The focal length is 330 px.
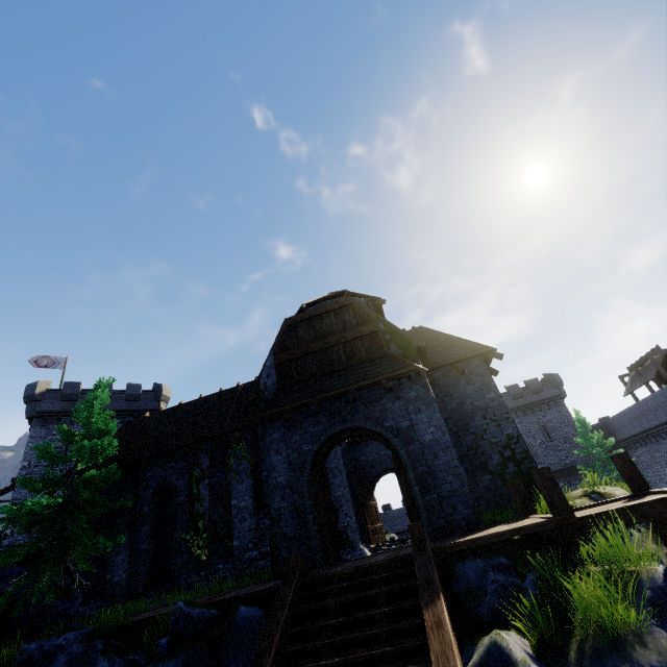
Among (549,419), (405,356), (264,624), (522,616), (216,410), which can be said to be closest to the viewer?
(522,616)

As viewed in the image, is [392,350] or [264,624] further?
[392,350]

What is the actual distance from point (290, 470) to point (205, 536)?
5785mm

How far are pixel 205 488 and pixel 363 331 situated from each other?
988 cm

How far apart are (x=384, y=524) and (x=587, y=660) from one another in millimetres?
44134

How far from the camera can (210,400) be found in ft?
60.6

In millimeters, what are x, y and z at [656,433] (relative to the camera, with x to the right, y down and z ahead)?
(32431, 10007, 33531)

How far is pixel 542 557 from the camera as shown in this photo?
22.9 ft

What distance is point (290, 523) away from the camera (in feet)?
34.6

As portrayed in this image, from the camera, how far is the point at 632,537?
8.93 meters

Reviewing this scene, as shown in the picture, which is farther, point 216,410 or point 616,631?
point 216,410

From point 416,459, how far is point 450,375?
5.12m

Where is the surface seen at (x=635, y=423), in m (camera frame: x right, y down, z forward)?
(32.43, 9.69, 35.84)

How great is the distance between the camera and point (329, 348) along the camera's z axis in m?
13.2

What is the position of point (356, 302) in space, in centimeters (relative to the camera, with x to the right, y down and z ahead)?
(97, -127, 1383)

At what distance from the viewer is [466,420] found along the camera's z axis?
13.4 m

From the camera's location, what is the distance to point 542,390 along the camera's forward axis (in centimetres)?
4212

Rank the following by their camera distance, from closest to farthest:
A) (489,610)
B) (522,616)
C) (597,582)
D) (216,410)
(597,582) → (522,616) → (489,610) → (216,410)

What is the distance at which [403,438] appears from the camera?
1090cm

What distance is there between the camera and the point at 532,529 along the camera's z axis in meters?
6.84

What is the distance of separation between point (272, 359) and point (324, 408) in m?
3.12

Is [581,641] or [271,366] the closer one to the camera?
[581,641]

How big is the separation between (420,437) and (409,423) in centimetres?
56
